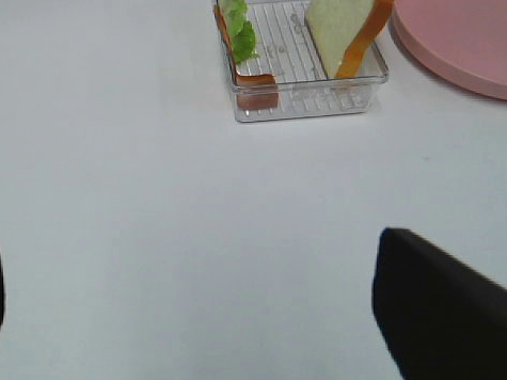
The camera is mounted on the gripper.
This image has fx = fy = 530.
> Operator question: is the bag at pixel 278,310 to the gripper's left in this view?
Not in view
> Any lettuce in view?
Yes
